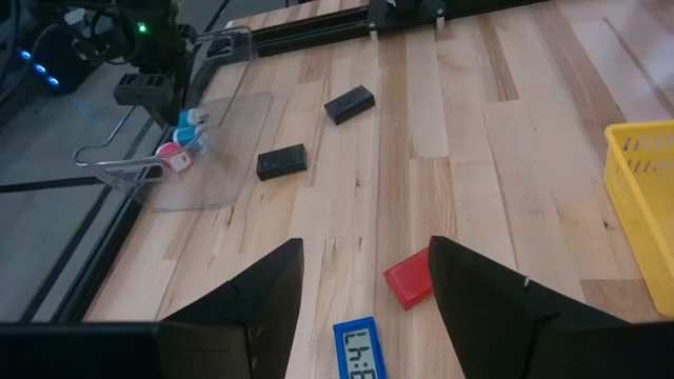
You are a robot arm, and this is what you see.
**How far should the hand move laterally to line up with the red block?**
My estimate is 4.8 centimetres to the right.

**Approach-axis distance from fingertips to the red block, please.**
15.3 centimetres or so.

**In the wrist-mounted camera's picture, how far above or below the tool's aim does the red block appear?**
Shift 11.2 centimetres down to line up.

